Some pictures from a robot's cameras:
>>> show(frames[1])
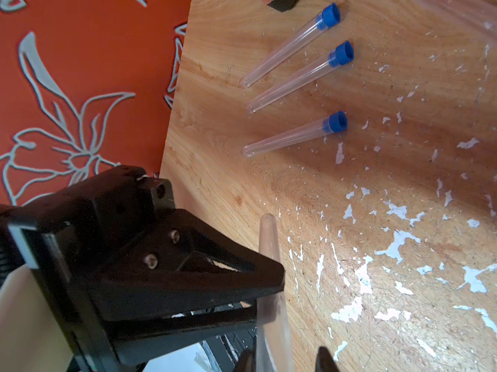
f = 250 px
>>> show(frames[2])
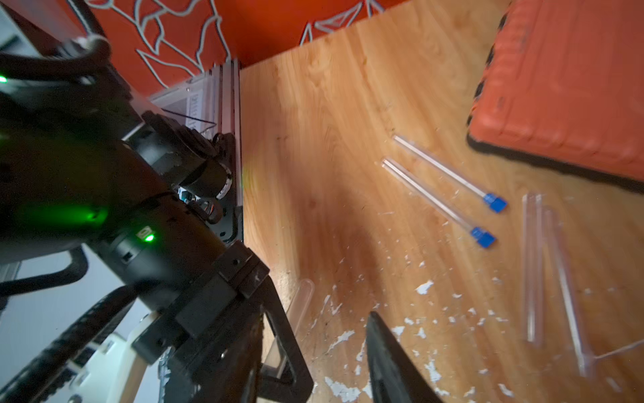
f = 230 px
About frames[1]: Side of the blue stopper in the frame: right.
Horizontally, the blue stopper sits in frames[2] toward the right.
